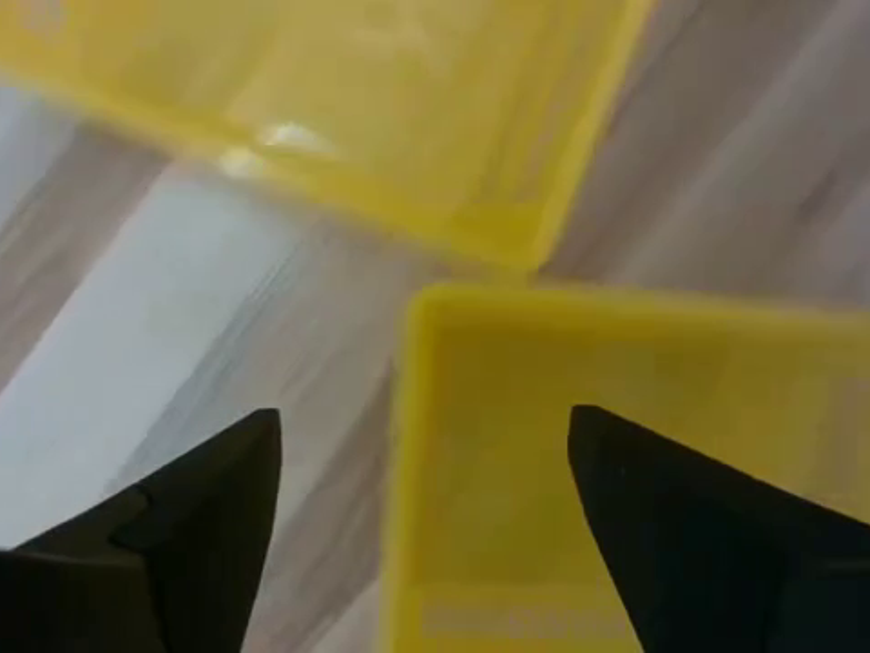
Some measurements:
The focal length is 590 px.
Q: What's the vertical misalignment between the gripper heading and the yellow basket seen at (414, 109), seen in the wrist cam?
A: Up by 5.8 cm.
Q: Ignoring left-right and up-down, how far ahead of the fingers along the gripper's axis is the yellow basket seen at (414, 109)?
A: About 9.8 cm.
